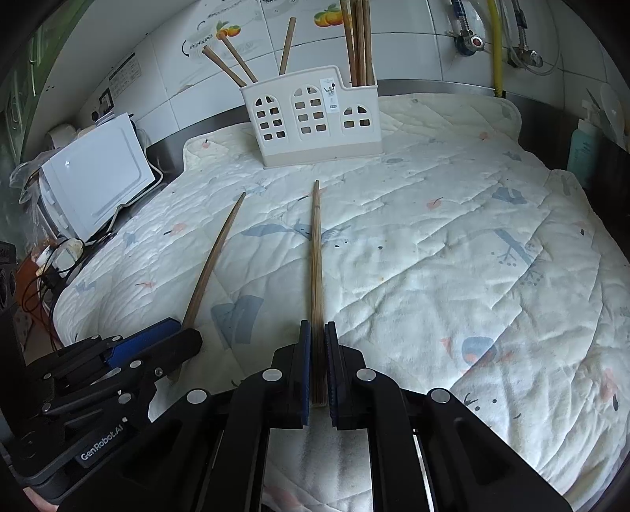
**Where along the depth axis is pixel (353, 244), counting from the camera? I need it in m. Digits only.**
0.178

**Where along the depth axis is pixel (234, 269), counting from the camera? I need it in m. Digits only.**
0.188

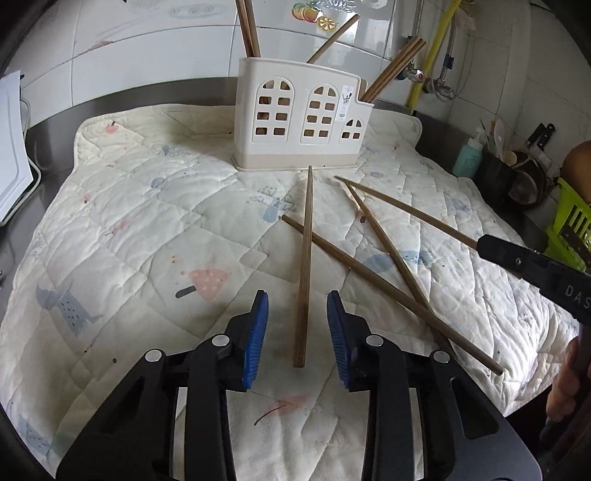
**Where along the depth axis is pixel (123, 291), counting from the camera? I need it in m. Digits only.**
0.120

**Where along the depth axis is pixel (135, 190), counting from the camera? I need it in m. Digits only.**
0.209

